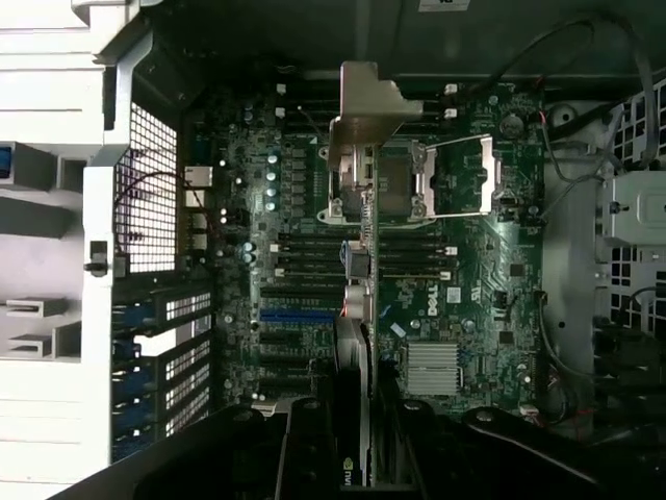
What distance is the CPU socket near (458, 176) from the camera at in cm?
approximately 35.2 cm

how far away is the gpu near (354, 354) from the camera in this shot
I need it in cm.
approximately 14.5 cm

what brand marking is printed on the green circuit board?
DELL

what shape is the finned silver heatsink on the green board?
It's roughly square.

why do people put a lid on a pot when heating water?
It traps heat so the water boils faster.

Does the point at (31, 296) fall at a range of less than 28 cm from the camera? Write 1 for yes and 0 for no.
0

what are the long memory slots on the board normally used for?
holding RAM modules

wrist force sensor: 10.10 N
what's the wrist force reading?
10.10 N

